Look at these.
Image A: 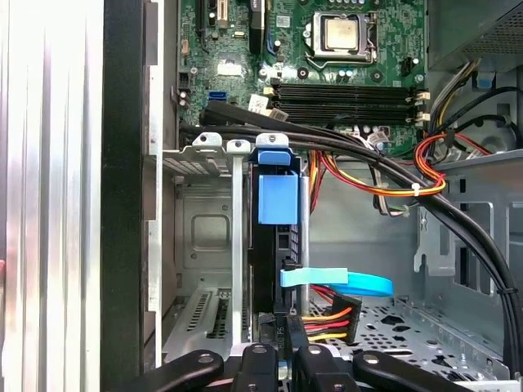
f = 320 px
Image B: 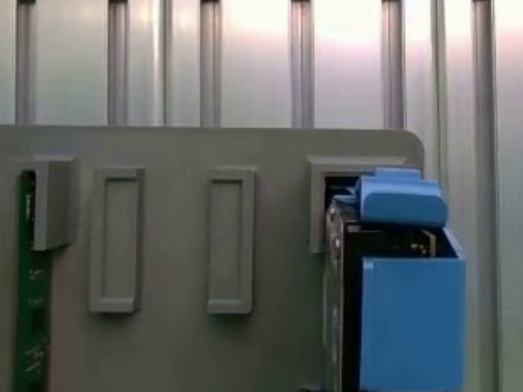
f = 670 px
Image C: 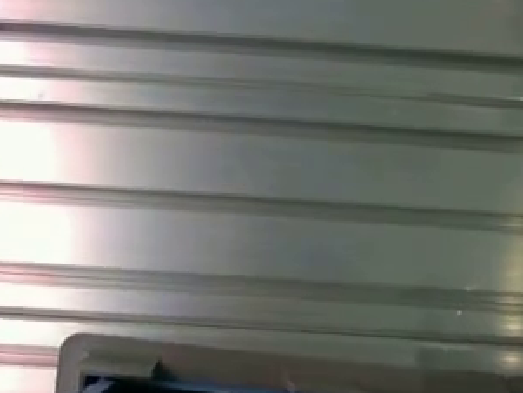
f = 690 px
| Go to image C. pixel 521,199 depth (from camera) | 14 inches. |
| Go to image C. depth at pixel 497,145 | 14 inches. |
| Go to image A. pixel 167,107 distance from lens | 10 inches. |
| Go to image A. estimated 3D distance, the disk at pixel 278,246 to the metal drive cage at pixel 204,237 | 6 inches. |
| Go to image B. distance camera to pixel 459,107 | 11 inches. |
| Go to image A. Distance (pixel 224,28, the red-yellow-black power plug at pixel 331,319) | 11 inches. |
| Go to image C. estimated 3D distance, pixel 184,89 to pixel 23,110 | 3 inches. |
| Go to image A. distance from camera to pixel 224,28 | 12 inches. |
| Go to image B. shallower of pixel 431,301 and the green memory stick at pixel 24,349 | Pixel 431,301. |
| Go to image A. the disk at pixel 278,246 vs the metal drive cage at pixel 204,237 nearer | The disk. |
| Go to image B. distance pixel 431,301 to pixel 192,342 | 7 inches. |
